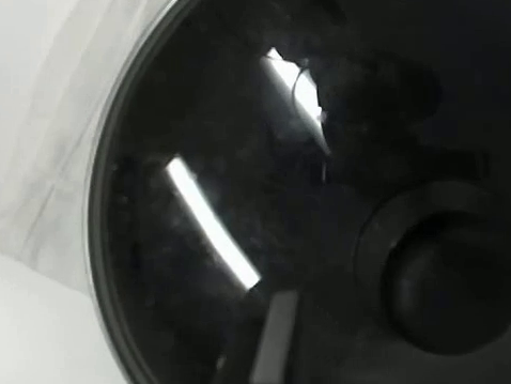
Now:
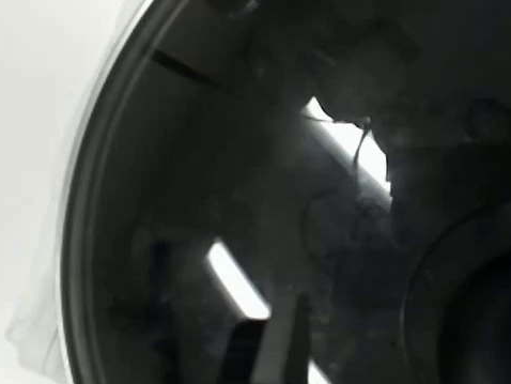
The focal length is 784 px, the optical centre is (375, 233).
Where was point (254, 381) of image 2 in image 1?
on the gripper
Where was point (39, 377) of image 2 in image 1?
[15, 262]
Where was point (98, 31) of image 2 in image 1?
out of view
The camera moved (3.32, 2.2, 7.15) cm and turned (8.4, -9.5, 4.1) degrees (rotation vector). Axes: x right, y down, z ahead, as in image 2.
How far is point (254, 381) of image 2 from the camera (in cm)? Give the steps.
Same point in image 1: it moves with the camera, so can't triangulate
Depth ~ 12.2 cm
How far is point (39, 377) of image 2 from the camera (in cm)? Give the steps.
Same point in image 1: (15, 262)
Lens distortion: small
Without the rotation = (15, 262) rotated by (-8.4, 9.5, -4.1) degrees = (165, 394)
Parallax in x = 165 - 39 = 126 px
Pixels from centre = 165 - 375 = -210 px
Depth = (focal length * move right - pixels from centre * move ahead) / parallax = (784 * 3.32 - (-210) * 7.15) / 126 = (2602.88 - (-1501.5)) / 126 = 4104.38 / 126 = 32.6 cm
